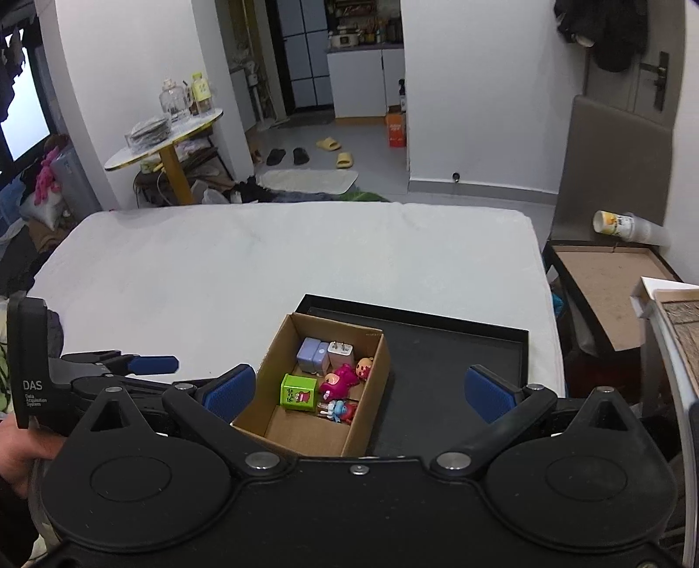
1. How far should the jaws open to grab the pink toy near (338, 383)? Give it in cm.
About 4.4 cm.
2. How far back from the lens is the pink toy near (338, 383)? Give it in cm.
About 47.2 cm.
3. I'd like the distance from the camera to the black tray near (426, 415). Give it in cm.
About 46.6 cm.
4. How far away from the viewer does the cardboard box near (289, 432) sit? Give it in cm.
About 45.4 cm.
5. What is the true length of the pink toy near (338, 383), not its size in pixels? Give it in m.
About 0.062 m.
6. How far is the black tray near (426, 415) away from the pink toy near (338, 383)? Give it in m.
About 0.143 m.
